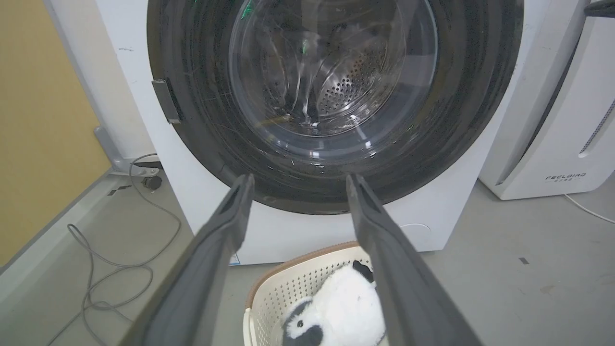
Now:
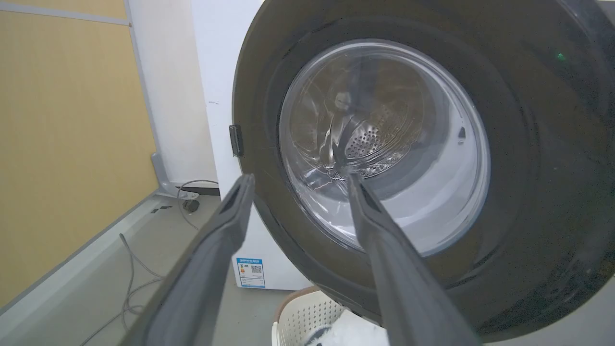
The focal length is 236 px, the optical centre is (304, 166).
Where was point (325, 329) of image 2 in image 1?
[305, 304]
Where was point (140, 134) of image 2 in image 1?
[72, 106]
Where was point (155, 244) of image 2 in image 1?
[114, 230]
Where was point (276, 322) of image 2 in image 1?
[248, 308]
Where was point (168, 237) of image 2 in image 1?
[129, 221]
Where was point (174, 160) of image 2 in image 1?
[123, 133]
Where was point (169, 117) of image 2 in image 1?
[105, 83]
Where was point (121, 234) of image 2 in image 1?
[71, 225]
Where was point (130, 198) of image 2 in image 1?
[77, 182]
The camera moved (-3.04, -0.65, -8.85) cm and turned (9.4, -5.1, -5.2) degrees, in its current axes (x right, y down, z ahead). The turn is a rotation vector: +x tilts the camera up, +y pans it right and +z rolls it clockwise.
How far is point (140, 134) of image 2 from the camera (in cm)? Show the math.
Same point in image 1: (72, 106)
Lens distortion: too large to triangulate
Depth ≈ 97.3 cm
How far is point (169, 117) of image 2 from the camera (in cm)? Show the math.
Same point in image 1: (105, 83)
Lens distortion: too large to triangulate
Depth ≈ 103.0 cm
